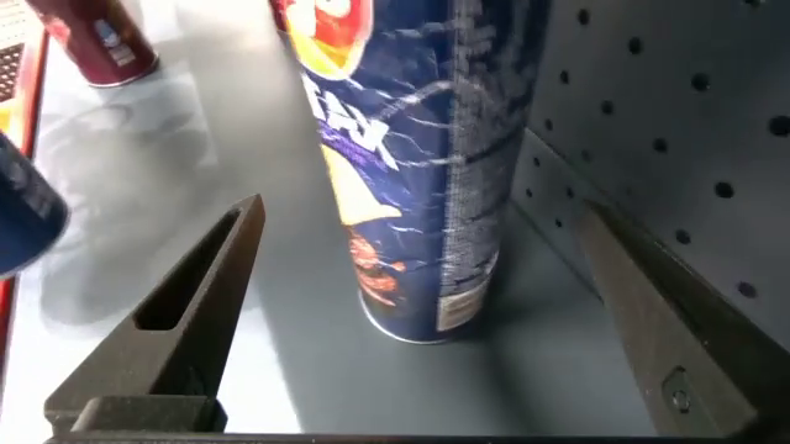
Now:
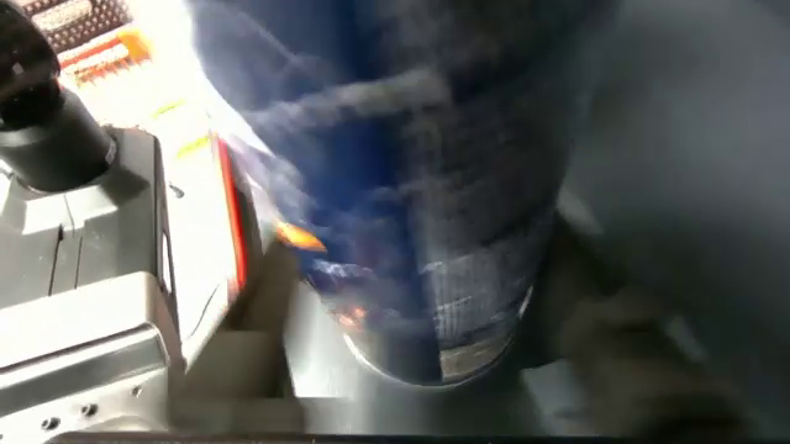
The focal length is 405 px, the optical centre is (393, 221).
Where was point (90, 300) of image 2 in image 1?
out of view
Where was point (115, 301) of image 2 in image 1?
out of view
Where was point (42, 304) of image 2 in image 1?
out of view
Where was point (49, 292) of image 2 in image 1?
out of view
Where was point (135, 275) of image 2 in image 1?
out of view
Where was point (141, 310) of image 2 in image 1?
out of view
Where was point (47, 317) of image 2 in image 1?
out of view
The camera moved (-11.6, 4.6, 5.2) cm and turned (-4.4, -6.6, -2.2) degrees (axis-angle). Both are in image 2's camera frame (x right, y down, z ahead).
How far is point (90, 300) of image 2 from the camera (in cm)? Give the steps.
Same point in image 1: out of view, so can't triangulate
Depth by eye ~ 32.9 cm
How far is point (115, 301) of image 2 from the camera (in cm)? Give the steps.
Same point in image 1: out of view, so can't triangulate
Depth by eye ~ 33.0 cm
